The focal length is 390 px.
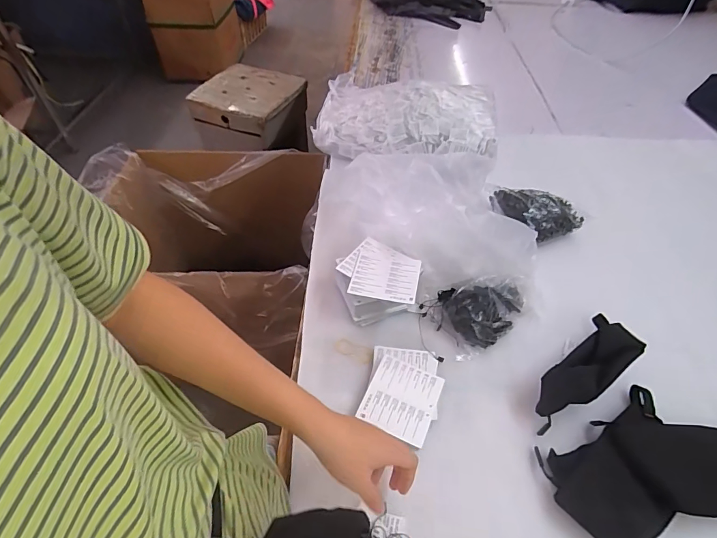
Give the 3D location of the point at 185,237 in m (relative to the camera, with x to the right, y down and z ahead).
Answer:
(-0.645, -0.117, 1.459)

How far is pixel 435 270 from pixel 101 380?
0.512 metres

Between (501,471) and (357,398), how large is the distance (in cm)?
20.2

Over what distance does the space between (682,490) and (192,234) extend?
4.798 ft

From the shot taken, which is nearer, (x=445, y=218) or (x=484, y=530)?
(x=484, y=530)

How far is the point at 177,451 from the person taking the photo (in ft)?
0.875

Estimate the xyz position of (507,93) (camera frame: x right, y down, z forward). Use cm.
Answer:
(50.2, -58.8, 130.8)

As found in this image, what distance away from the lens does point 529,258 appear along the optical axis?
627mm

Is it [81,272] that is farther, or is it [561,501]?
[561,501]

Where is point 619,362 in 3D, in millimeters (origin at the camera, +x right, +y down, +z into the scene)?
(351, 126, 525)

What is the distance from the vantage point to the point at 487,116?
0.859 m

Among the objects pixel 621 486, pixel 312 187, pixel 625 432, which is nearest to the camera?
pixel 621 486

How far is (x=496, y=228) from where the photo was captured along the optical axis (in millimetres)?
600

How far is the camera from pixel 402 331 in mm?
602

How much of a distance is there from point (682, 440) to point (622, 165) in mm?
776

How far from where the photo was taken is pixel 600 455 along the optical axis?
47.4 centimetres

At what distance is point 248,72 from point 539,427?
6.383 ft

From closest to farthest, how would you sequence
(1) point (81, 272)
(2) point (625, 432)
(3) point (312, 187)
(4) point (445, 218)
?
(1) point (81, 272)
(2) point (625, 432)
(4) point (445, 218)
(3) point (312, 187)

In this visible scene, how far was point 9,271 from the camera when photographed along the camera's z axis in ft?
0.570

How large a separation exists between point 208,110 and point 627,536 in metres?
1.871

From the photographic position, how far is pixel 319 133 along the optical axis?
0.901m

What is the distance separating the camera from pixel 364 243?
64.7cm
